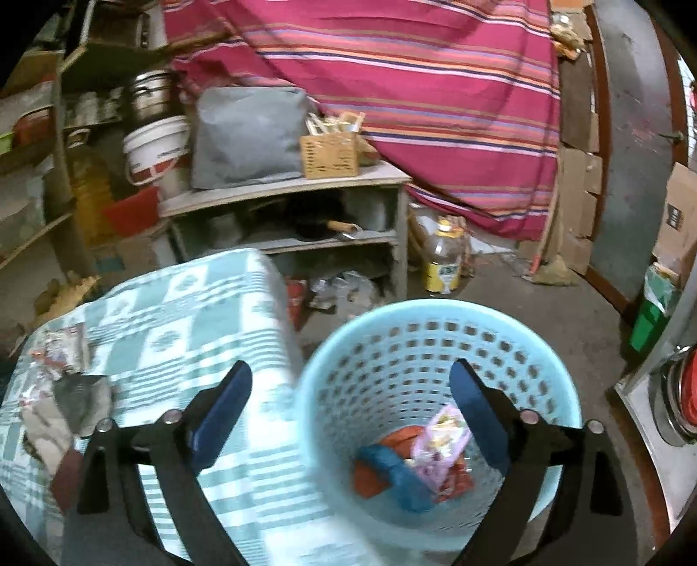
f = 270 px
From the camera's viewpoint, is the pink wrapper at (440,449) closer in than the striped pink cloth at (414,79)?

Yes

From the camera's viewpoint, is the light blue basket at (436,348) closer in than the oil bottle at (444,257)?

Yes

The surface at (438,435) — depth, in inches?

12.5in

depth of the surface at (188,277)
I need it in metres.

0.431m

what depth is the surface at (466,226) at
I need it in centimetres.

124.7cm

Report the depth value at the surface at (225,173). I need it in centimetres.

79.8cm

